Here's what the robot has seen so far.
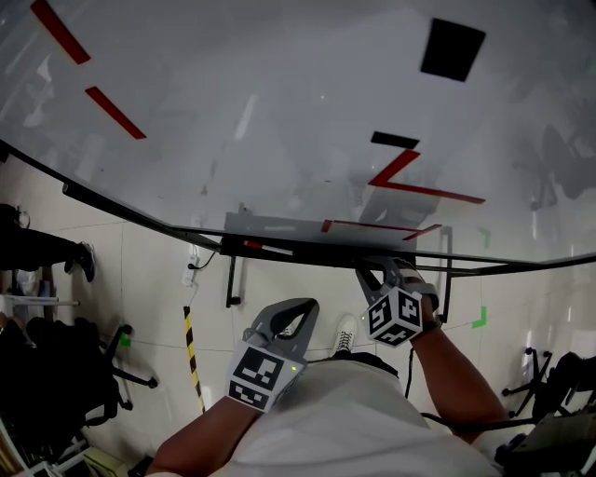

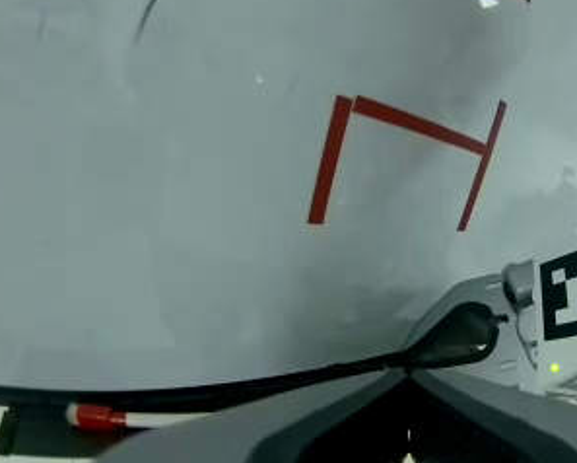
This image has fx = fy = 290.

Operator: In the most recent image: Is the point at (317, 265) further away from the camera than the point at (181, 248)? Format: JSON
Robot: {"result": true}
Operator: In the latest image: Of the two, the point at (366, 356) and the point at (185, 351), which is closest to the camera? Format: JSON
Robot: {"result": "point at (185, 351)"}
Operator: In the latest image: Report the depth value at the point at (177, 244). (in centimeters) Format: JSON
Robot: {"result_cm": 17.5}
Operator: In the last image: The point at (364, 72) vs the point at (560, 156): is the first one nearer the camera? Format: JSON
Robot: {"result": true}
